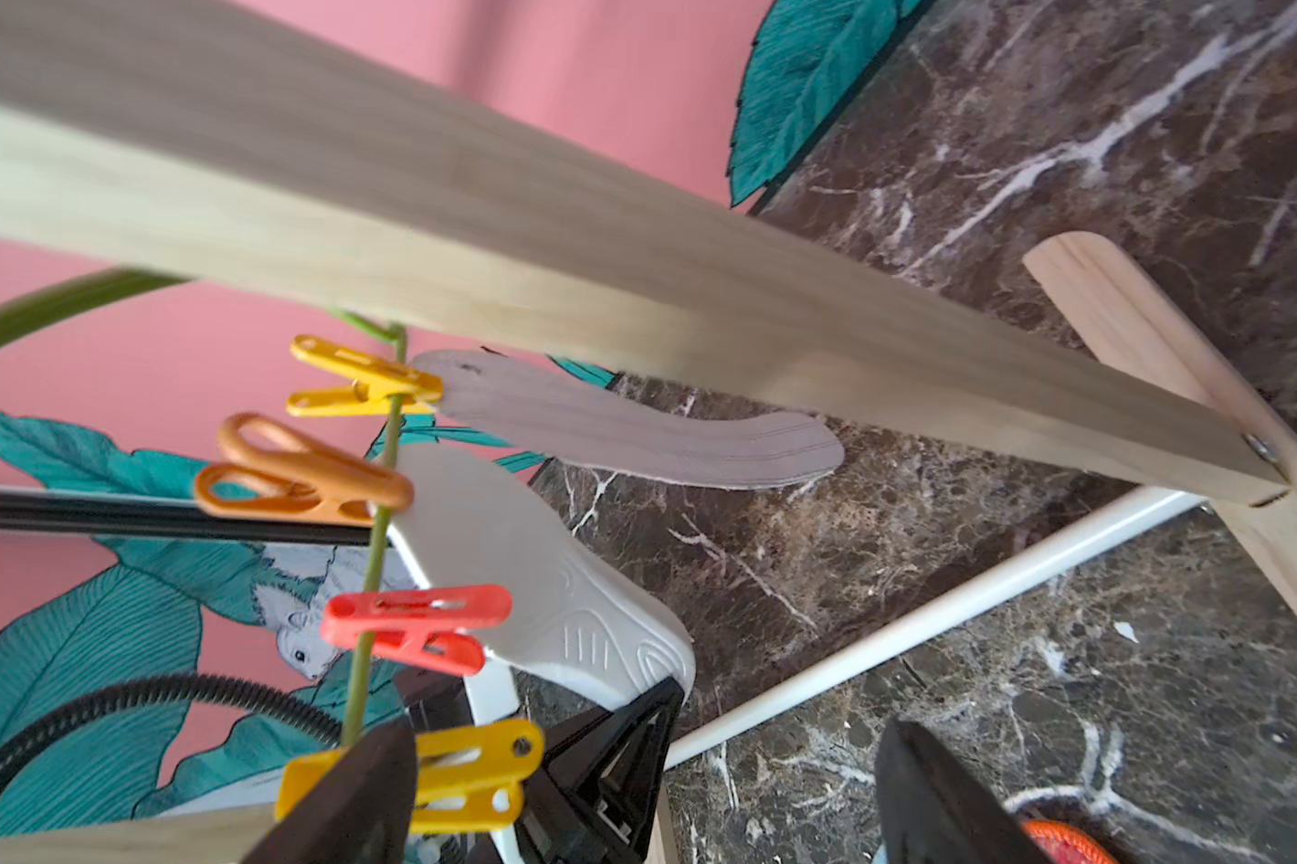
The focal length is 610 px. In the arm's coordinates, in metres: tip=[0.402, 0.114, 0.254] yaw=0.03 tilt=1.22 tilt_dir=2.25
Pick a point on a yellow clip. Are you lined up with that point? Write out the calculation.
Yellow clip: pixel (473, 763)
Where the gripper would land if lowered vertically: (1247, 710)
Error right in the picture ≈ -0.077 m
Error up in the picture ≈ -0.010 m
Picture right, in the arm's axes = (cos(yaw), sin(yaw)) = (cos(0.03), sin(0.03)) = (1.000, 0.030)
Picture up, in the arm's axes = (-sin(yaw), cos(yaw)) = (-0.030, 1.000)
Move = error right × picture right + error up × picture up = -0.077 × (1.000, 0.030) + (-0.010) × (-0.030, 1.000) = (-0.077, -0.012) m
Goal = tip + move = (0.402, 0.114) + (-0.077, -0.012) = (0.325, 0.102) m
Distance to move = √((-0.077)² + (-0.012)²) = 0.078 m
Lined up (within 0.02 m)? 0.078 ≥ 0.02, so no
